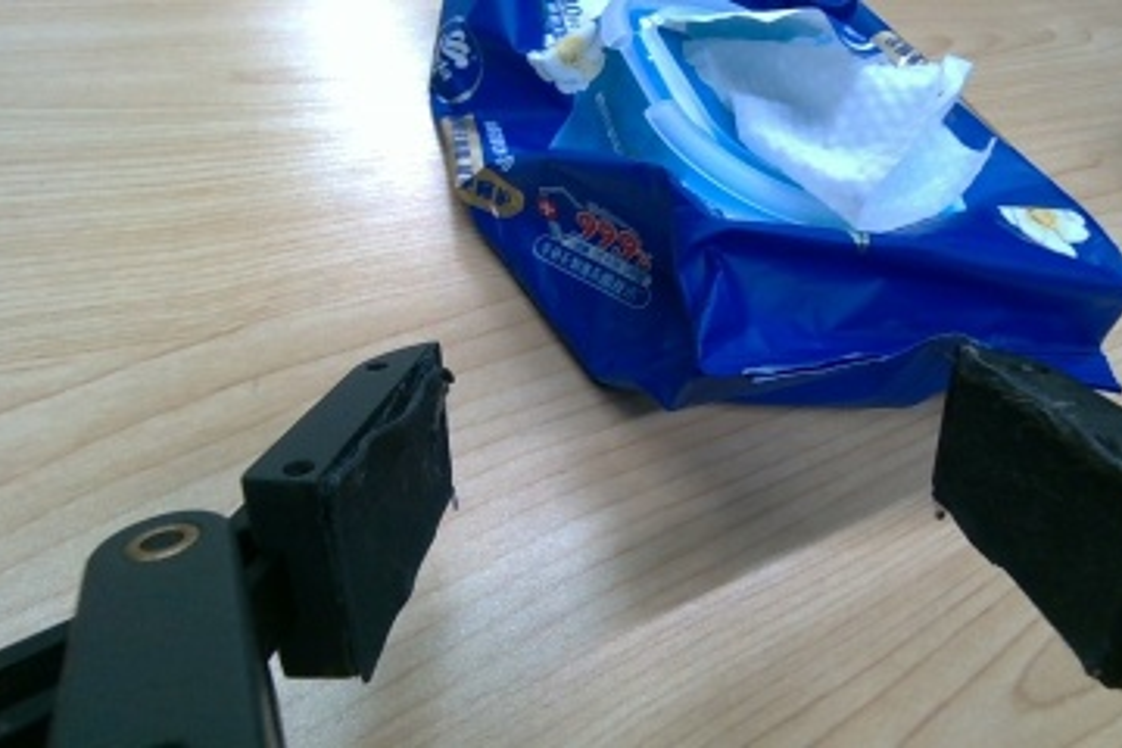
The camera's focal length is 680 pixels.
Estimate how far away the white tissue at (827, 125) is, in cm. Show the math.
Actual size ≈ 6.1 cm
Edge pixels: (724, 102), (982, 160)
Size in the image = √((982 - 724)² + (160 - 102)²) = 264 px
Depth = focal length · actual size / size in the image = 680 · 6.1 / 264 = 15.7 cm
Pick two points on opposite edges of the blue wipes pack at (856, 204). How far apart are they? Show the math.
Actual size ≈ 14.1 cm
Edge pixels: (465, 204), (1076, 204)
Size in the image = 1076 - 465 = 611 px
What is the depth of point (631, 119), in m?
0.159
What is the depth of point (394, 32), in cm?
22.1
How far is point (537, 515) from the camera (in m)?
0.132
